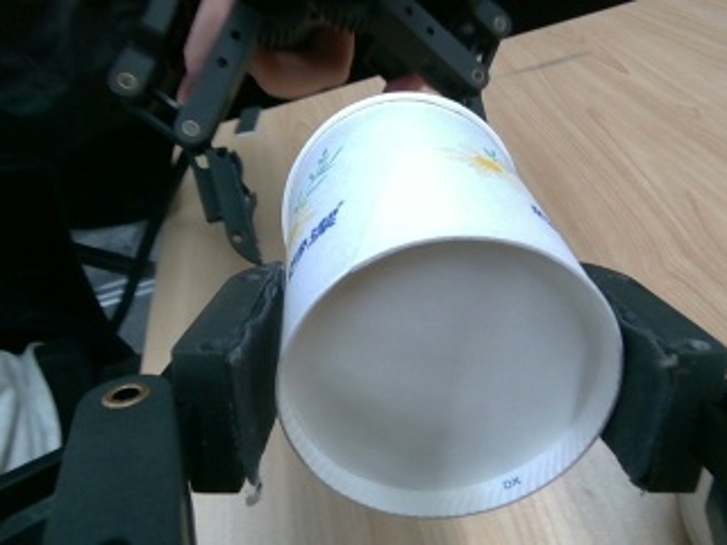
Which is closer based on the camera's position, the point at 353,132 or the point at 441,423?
the point at 441,423

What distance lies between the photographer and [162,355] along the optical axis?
30.5 centimetres

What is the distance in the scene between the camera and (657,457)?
7.0 centimetres

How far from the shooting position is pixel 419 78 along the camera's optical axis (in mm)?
188

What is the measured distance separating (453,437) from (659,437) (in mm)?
30

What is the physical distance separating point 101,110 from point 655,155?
0.365 meters

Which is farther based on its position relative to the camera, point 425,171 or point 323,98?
point 323,98

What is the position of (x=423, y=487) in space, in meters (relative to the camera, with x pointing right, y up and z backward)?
(0.010, -0.035, -0.081)

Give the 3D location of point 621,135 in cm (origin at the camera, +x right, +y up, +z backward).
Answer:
(18.7, 10.0, -34.9)

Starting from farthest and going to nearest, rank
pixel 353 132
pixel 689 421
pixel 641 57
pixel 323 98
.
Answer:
1. pixel 323 98
2. pixel 641 57
3. pixel 353 132
4. pixel 689 421

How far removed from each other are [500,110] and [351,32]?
24.3 cm

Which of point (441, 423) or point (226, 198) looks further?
point (226, 198)

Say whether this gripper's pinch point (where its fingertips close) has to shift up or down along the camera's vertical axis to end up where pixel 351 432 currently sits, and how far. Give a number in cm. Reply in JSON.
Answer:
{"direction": "down", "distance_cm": 1.9}

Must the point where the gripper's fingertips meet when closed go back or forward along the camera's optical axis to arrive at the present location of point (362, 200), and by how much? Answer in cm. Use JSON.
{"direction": "back", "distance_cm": 3.4}

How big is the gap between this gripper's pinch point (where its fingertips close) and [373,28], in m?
0.117

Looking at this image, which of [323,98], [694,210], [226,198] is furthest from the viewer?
[323,98]

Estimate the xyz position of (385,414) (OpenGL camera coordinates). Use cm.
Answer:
(0.3, -2.2, -7.6)

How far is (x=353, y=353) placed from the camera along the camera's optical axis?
7.3 cm

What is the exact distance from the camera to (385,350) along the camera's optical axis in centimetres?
7.3

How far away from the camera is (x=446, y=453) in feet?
0.259

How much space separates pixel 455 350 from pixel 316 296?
2.2 cm

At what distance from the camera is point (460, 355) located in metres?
0.073

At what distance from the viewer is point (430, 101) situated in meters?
0.114

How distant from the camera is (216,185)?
0.562ft

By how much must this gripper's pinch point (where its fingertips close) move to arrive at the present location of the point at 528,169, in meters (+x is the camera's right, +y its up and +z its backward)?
(0.104, 0.080, -0.235)

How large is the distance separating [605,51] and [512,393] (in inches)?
18.25

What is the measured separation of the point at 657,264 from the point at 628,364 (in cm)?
22.8
